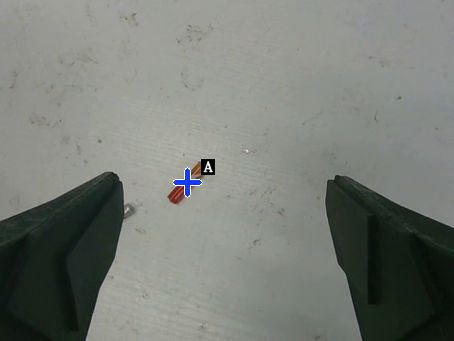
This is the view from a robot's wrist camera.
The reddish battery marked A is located 184 mm from the end effector's fingertips.
